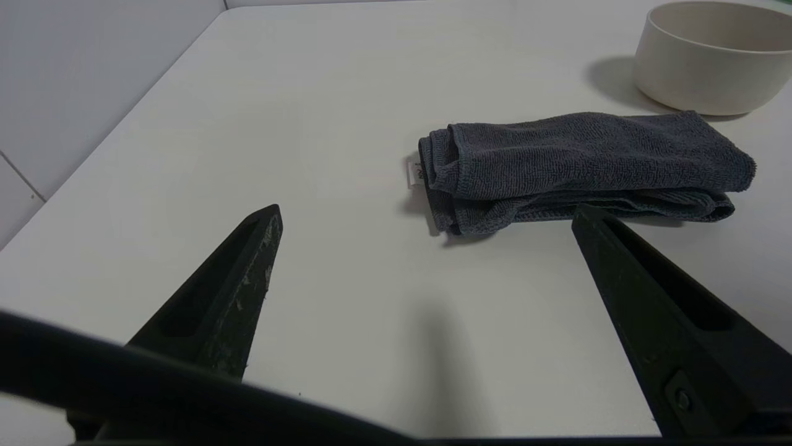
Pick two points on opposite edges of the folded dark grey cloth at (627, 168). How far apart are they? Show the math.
Physical span ~ 21.4 cm
Edges: (423, 180), (754, 161)
Span in pixels = sqrt((754 - 423)**2 + (180 - 161)**2) = 332 px
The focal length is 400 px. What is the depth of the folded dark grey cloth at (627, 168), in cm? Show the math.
Depth = focal length * physical span / span in pixels = 400 * 21.4 / 332 = 25.8 cm
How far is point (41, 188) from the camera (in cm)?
33.4
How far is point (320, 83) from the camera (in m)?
0.447
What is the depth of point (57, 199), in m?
0.330
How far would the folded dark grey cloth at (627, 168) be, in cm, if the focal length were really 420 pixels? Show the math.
Depth = focal length * physical span / span in pixels = 420 * 21.4 / 332 = 27.1 cm
